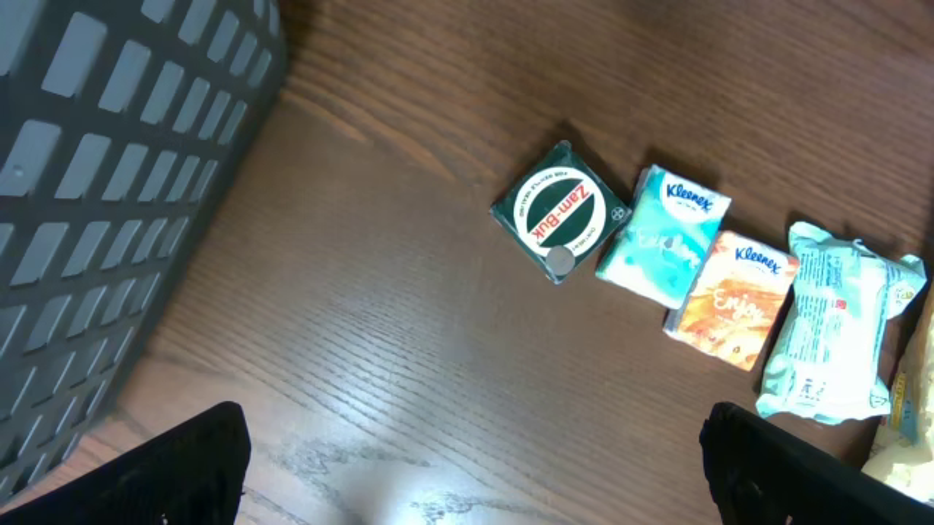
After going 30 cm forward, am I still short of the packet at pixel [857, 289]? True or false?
False
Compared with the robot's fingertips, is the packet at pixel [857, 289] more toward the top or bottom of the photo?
Top
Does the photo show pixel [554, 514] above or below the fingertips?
Below
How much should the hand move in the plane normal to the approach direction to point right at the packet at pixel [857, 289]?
Right 23 cm, then down 6 cm
